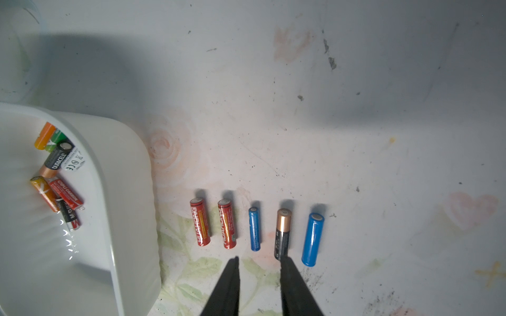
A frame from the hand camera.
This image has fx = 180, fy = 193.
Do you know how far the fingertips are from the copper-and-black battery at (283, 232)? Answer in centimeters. approximately 8.0 cm
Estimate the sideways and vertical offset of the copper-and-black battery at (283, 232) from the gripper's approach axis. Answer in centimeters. right by 2.8 cm, down by 4.4 cm
